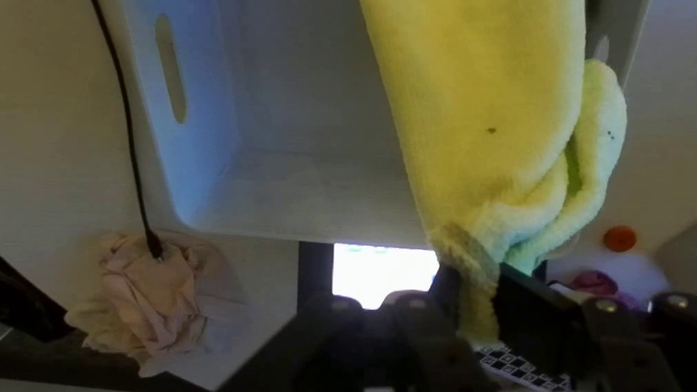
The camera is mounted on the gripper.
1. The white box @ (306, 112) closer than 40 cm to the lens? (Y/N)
N.
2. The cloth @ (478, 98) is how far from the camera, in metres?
0.175 m.
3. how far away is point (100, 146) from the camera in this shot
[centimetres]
68.4 cm.
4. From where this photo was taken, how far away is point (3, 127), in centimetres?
69.4 cm.
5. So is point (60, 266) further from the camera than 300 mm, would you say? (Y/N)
Y.
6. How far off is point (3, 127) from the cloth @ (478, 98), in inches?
28.4 in.
